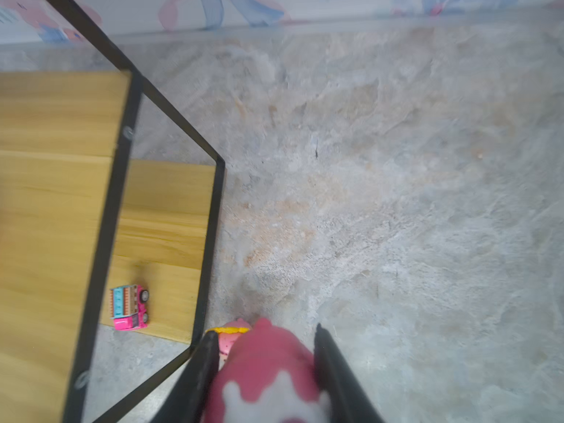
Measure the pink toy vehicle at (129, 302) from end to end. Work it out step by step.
Actual size ≈ 4.5 cm
Opposite edges: (129, 285), (131, 329)
Size in pixels = sqrt((131 - 129)^2 + (329 - 285)^2) = 44 px
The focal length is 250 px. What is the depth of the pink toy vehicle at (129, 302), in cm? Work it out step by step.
Depth = focal length * actual size / size in pixels = 250 * 4.5 / 44 = 25.6 cm
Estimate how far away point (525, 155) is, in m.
0.264
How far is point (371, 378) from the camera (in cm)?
25.4
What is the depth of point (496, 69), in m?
0.283
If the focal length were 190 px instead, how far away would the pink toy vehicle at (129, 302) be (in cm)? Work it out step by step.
Depth = focal length * actual size / size in pixels = 190 * 4.5 / 44 = 19.4 cm
